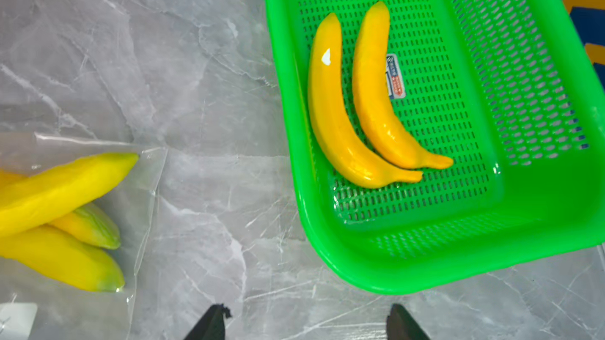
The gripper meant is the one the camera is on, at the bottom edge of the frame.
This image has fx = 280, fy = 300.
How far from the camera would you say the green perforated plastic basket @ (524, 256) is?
about 196mm
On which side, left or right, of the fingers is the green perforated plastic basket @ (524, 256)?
right
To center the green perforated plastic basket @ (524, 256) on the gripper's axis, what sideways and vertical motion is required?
right 149mm and down 57mm
